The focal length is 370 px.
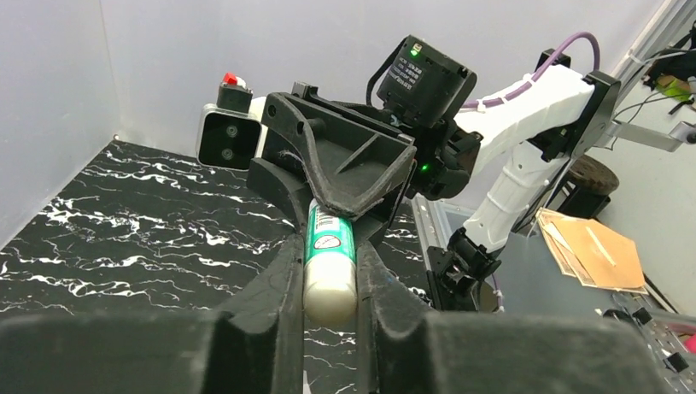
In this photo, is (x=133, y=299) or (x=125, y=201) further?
(x=125, y=201)

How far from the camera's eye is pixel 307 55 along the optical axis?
744 millimetres

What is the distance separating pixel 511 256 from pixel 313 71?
2.027 ft

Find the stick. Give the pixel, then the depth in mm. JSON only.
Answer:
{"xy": [330, 268], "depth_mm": 117}

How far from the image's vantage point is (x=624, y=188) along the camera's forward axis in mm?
2682

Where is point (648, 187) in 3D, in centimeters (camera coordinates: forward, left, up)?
(250.8, -201.8, 6.4)

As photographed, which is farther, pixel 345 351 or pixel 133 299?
pixel 345 351

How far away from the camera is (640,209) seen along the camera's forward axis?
2.524 m

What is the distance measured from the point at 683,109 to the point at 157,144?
3.085 m

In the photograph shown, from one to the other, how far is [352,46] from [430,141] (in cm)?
48.1

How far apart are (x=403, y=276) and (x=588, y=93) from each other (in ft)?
1.444

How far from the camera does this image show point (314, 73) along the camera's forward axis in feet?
2.509

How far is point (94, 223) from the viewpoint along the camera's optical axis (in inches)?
24.09

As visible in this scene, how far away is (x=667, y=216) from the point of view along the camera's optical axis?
2332 mm

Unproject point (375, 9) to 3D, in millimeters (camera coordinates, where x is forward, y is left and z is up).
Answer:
(695, -51, 352)

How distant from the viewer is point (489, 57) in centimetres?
75.2

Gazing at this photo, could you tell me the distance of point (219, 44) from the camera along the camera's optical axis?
2.387ft

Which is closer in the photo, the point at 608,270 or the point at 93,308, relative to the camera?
the point at 93,308
